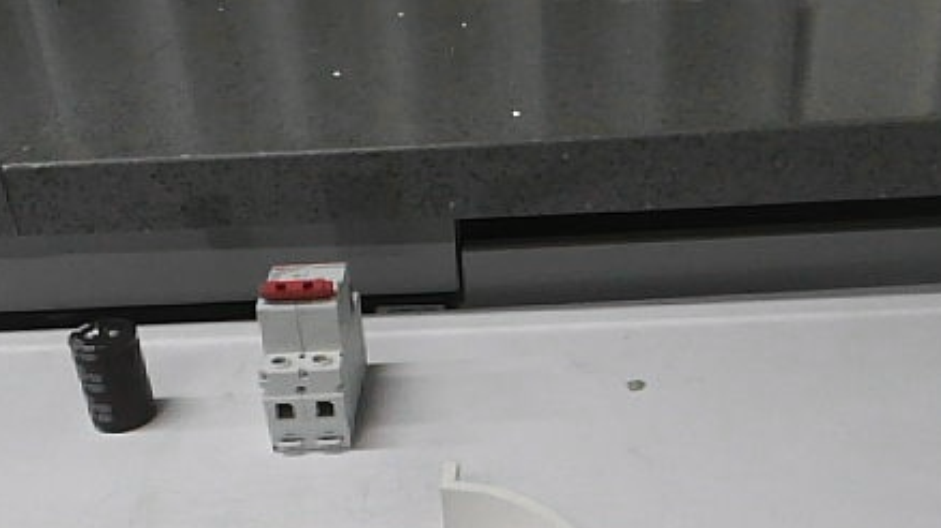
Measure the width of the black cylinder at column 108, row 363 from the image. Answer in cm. 2.8 cm
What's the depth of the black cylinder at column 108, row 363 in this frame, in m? 0.471 m
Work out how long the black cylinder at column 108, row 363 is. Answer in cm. 5.2 cm
